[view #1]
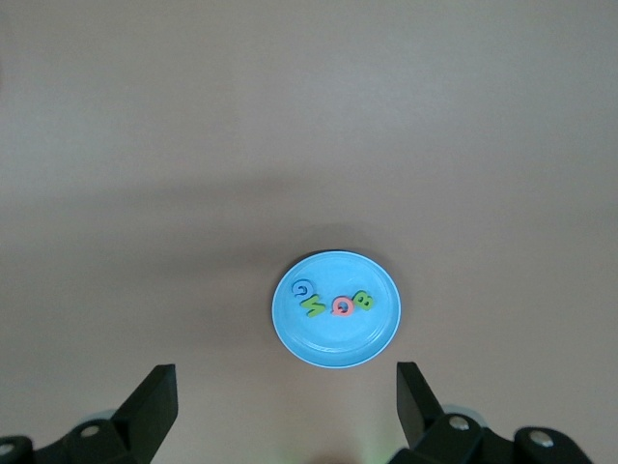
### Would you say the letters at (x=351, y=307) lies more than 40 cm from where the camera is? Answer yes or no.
Yes.

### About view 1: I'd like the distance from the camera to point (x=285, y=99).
I'd say 52.0 cm.

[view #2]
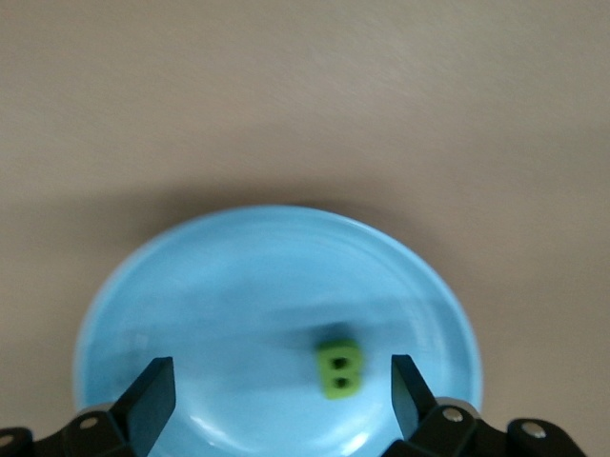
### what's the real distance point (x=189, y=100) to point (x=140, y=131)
I get 2.8 cm.

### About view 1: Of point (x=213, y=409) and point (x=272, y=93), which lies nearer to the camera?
Closer: point (x=272, y=93)

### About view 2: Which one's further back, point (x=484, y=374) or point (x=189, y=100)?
Point (x=484, y=374) sits farther back.

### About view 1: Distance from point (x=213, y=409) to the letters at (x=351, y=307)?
Around 31.0 cm, point to point.

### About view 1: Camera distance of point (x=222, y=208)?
56.1 cm or so.

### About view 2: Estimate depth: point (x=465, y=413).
It's about 10.3 cm away.

